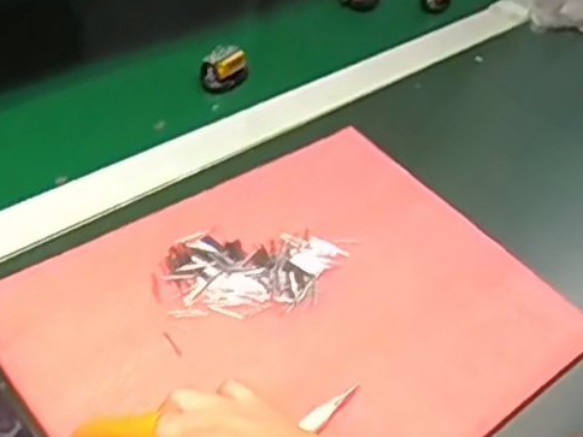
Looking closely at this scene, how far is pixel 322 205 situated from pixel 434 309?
0.377 feet

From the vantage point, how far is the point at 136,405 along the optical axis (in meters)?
0.445

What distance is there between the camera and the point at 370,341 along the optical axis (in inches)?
20.00

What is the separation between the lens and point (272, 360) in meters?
0.477

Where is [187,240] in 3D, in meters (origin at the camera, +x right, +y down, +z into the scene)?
(-0.074, 0.015, 0.537)

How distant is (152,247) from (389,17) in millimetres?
563

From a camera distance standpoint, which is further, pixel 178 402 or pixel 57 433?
pixel 57 433

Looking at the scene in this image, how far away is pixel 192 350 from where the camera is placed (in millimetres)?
471

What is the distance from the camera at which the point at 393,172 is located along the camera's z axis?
623 mm

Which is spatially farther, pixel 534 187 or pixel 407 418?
pixel 534 187

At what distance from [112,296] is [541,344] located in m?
0.289

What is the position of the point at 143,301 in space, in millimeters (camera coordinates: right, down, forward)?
(-96, 54, 494)

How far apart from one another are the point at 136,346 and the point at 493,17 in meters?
0.663

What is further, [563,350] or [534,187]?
[534,187]

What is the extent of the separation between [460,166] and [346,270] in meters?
0.677

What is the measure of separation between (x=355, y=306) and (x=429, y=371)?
66 mm

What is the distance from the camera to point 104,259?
0.510 metres

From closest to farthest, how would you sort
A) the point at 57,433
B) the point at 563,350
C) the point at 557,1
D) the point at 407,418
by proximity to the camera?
the point at 57,433 → the point at 407,418 → the point at 563,350 → the point at 557,1

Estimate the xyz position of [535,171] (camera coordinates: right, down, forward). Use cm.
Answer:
(35.4, -6.8, 110.1)

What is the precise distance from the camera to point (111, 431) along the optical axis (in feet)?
1.246

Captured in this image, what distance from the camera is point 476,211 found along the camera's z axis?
1.210m

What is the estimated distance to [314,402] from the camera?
46.2cm

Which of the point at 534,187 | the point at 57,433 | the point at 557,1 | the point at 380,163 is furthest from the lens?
the point at 534,187
